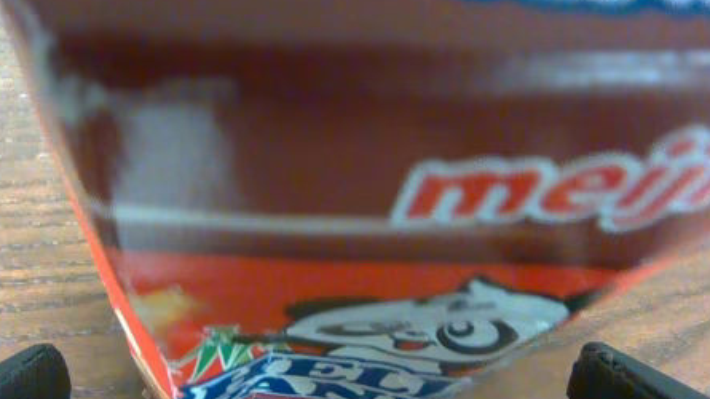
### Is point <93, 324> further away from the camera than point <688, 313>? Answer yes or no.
no

